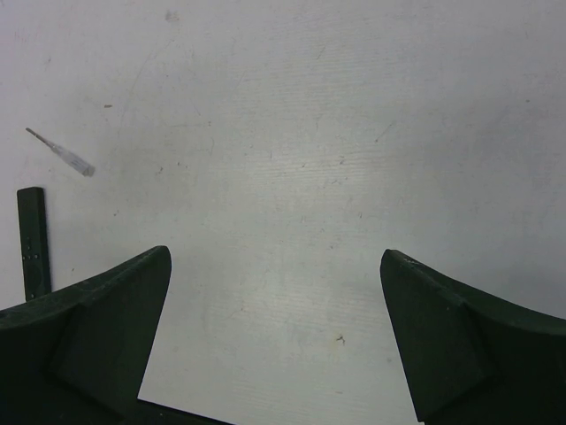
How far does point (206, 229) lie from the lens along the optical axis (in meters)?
0.37

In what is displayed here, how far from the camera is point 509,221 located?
0.904 ft

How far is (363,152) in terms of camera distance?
315mm

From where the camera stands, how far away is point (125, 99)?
1.342 ft

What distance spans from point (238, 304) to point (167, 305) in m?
0.09

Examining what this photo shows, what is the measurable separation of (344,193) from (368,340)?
0.13 m

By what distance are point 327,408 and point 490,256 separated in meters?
0.20

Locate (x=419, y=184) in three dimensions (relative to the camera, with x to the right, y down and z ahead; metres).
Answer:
(0.119, -0.023, 0.299)

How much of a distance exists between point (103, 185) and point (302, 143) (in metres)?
0.25

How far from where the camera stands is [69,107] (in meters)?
0.44

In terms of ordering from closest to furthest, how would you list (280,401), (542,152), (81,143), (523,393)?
(523,393) < (542,152) < (280,401) < (81,143)

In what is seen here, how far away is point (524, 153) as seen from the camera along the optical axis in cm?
27.2

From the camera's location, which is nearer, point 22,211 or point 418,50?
point 418,50

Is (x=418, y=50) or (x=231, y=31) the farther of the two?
(x=231, y=31)

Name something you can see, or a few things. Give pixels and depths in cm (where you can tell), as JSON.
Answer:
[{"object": "thin clear rod", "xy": [62, 152]}, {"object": "remote control", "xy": [34, 243], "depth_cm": 44.6}]

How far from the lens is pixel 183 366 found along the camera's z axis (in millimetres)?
380

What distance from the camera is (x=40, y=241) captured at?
1.453ft

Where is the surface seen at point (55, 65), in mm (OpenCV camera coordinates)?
(-295, -191, 449)
